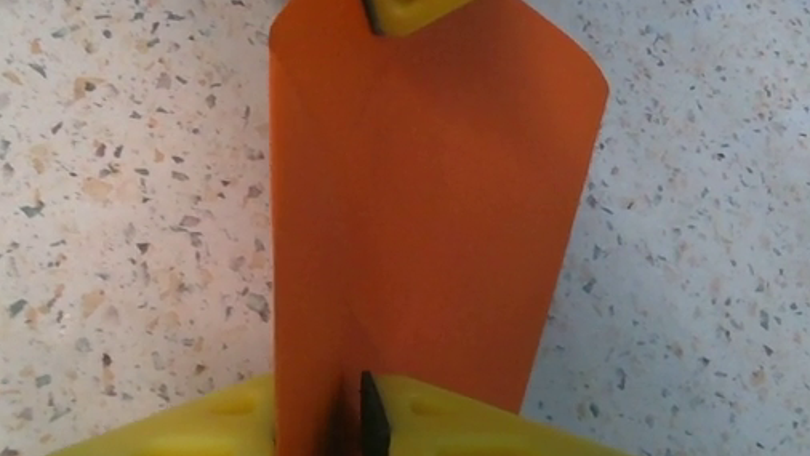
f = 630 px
From the wrist camera view, how far is the orange paper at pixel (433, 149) from the fingertips? Report lengths in millimeters. Just the number. Answer: 59
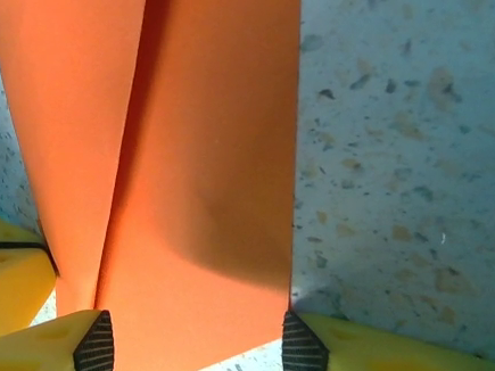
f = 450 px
From the wrist camera view, how far is the orange paper at pixel (142, 7) from the fingertips? Report lengths in millimeters. Just the number. Answer: 67
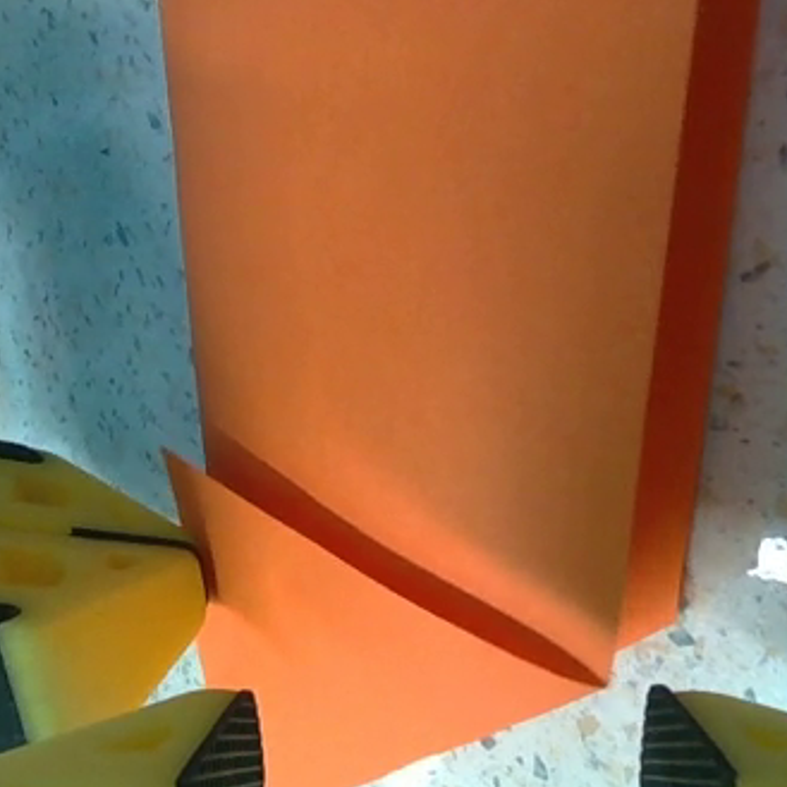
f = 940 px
From the wrist camera view, how far is the orange paper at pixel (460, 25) from the fingertips? Report lengths in millimeters. Just the number. Answer: 77
